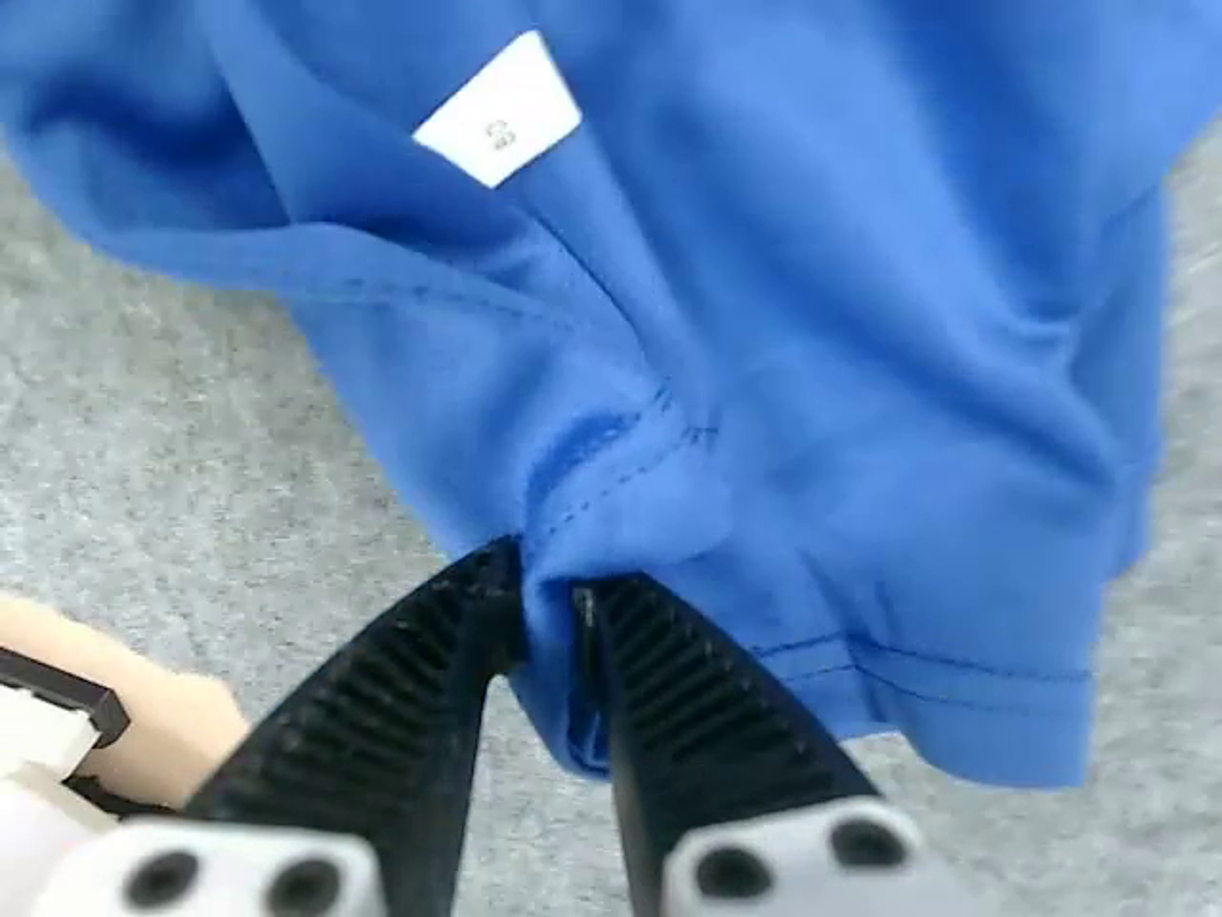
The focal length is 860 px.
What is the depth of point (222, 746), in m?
0.237
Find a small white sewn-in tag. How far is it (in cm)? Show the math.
Position in the image: (499, 113)
Opposite edges: (455, 165), (558, 71)
Size in the image = sqrt((558 - 455)^2 + (165 - 71)^2) = 139 px
Real size ≈ 2.1 cm
Depth = focal length * real size / size in the image = 860 * 2.1 / 139 = 13.0 cm
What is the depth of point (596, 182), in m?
0.133
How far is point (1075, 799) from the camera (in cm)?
20.9
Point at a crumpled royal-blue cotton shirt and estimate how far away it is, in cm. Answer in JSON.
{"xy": [821, 344], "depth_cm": 14.1}
